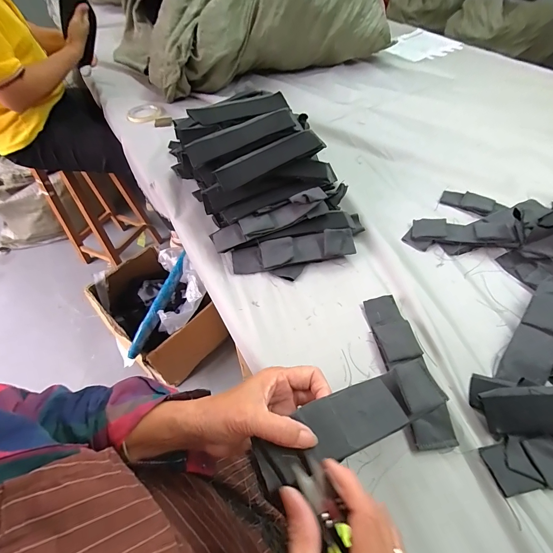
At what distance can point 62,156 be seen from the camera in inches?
38.27

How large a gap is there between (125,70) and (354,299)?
3.814ft

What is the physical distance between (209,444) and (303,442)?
8.8 centimetres

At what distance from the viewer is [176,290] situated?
1101mm

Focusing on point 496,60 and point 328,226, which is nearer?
point 328,226

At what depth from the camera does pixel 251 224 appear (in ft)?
1.644

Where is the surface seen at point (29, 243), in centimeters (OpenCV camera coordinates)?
(-127.1, -17.2, 160.9)

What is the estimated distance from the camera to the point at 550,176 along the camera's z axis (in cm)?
64.3

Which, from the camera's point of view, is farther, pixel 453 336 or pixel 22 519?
pixel 453 336

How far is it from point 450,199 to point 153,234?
1.336 metres

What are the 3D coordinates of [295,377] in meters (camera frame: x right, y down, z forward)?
(0.017, 0.092, 0.286)

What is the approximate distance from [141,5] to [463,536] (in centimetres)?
179.0

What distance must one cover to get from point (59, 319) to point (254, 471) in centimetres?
132.3

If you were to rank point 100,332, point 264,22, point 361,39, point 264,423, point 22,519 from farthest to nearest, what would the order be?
1. point 100,332
2. point 361,39
3. point 264,22
4. point 264,423
5. point 22,519

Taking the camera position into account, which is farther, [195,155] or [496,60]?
[496,60]

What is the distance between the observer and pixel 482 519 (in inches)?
11.98

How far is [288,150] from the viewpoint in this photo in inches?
20.45

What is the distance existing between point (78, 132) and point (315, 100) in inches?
27.80

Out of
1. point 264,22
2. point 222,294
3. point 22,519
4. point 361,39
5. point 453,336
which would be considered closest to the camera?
point 22,519

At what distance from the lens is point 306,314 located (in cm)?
45.6

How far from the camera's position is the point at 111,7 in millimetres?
1635

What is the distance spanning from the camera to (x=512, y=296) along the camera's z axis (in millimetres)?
460

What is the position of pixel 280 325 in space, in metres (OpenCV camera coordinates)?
(0.006, 0.071, 0.453)
